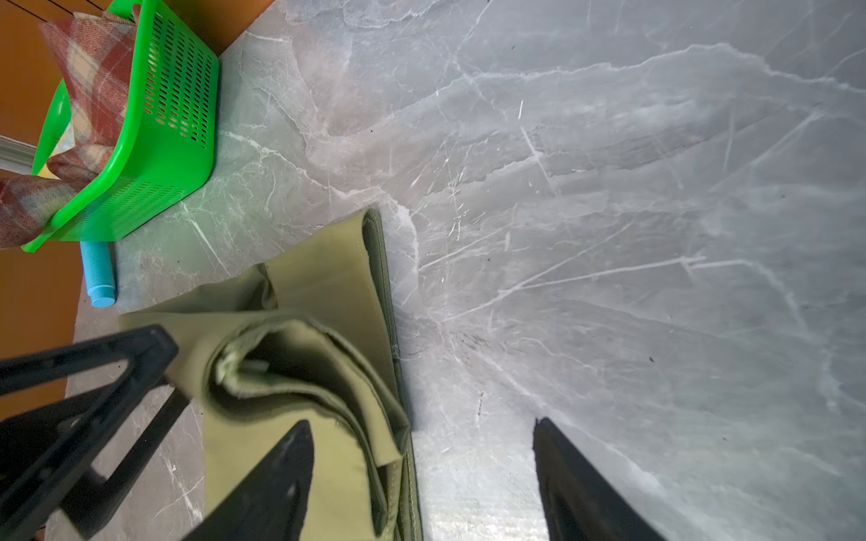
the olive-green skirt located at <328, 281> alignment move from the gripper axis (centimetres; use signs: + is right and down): (-7.2, 3.5)
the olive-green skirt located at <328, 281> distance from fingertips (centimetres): 16.8
